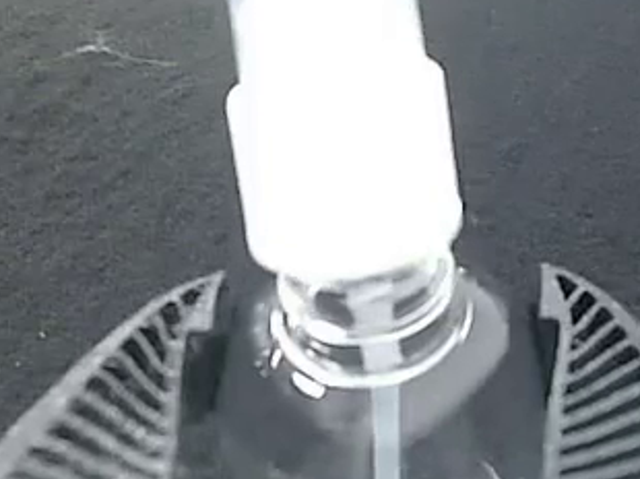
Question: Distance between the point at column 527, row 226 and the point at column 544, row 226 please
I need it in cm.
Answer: 0.5 centimeters

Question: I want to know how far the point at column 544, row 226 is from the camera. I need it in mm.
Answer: 273 millimeters

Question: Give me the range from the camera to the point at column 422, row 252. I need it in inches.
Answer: 4.1 inches

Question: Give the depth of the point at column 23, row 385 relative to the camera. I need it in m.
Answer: 0.251 meters

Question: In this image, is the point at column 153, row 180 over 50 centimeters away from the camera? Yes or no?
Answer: no

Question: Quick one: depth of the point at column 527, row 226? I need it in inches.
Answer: 10.8 inches

